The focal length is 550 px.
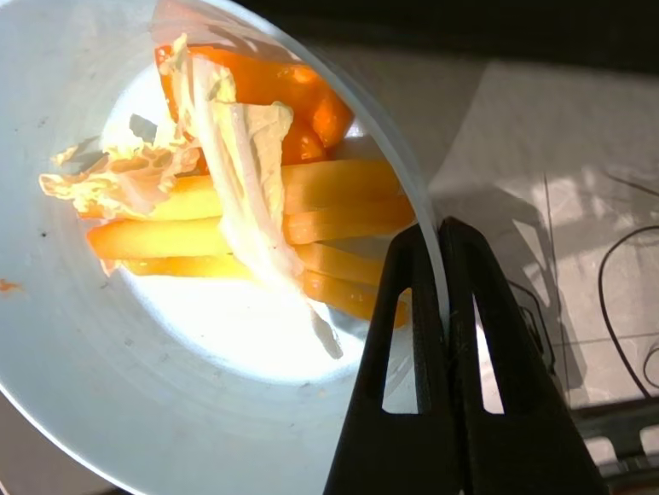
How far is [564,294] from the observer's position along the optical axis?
1.046 meters

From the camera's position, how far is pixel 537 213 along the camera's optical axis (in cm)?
100.3

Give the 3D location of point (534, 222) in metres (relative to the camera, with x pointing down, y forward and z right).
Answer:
(-0.048, 1.011, 0.390)

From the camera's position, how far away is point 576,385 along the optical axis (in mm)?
1109

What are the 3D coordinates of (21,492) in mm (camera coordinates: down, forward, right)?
(414, 977, -516)

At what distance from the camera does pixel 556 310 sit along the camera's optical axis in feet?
3.485

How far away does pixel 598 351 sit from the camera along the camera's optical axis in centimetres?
107.3

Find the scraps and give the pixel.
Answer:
(254,200)

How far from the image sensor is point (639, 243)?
978 millimetres

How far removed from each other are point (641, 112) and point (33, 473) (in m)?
1.217

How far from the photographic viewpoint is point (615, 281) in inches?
39.92

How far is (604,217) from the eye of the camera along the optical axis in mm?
977
